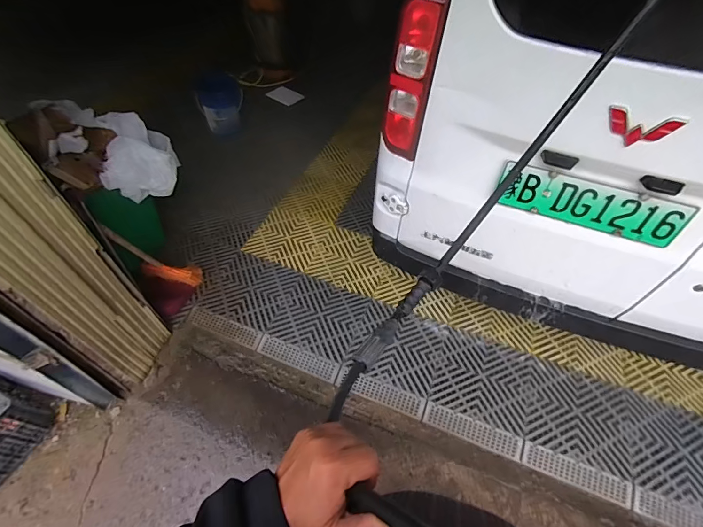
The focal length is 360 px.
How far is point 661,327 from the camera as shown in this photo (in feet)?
3.605

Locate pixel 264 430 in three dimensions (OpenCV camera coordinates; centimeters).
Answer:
(-34.6, 66.3, 141.1)

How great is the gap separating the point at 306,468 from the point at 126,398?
1.692 m

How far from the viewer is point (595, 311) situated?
3.815 feet

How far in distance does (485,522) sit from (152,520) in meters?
1.344

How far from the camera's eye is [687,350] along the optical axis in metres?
1.122

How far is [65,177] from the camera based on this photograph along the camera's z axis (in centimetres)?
127.5

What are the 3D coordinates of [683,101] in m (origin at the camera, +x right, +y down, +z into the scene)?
(0.665, -0.325, 0.711)

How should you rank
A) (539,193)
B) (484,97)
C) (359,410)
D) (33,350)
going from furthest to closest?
(359,410) → (33,350) → (539,193) → (484,97)

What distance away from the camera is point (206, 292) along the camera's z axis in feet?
6.029

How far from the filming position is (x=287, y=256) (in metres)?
1.941

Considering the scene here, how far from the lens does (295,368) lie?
156.0 cm

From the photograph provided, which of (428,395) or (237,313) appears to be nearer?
(428,395)

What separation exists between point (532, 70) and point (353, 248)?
1282 mm

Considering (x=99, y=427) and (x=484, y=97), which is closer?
(x=484, y=97)

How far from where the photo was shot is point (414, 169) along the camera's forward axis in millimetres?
1075

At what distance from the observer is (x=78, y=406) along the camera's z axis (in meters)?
1.716

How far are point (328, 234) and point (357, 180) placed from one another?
0.434 metres

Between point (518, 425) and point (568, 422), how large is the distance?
0.645ft

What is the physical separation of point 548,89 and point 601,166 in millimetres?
236

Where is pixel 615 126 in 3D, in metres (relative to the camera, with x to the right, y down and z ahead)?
(0.586, -0.305, 0.789)

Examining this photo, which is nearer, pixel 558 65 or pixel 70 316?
pixel 558 65

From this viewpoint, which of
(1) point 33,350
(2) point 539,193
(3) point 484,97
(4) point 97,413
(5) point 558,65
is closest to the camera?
(5) point 558,65
